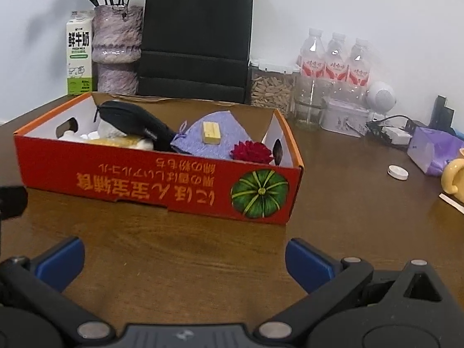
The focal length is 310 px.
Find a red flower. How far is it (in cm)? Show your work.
Pixel: (251, 153)
Opposite edges: (233, 148), (273, 155)
Size in the image = √((273 − 233)² + (155 − 148)²) = 41 px
True size ≈ 5.2 cm
Distance = focal length × true size / size in the image = 310 × 5.2 / 41 = 39.3 cm
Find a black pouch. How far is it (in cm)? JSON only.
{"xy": [136, 119], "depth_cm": 36.8}
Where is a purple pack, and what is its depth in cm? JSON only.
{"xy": [434, 149], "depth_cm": 46.5}
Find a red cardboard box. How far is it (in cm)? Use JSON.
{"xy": [144, 182], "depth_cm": 33.2}
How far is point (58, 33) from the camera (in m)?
0.864
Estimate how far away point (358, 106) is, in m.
0.660
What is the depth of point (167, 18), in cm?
67.5
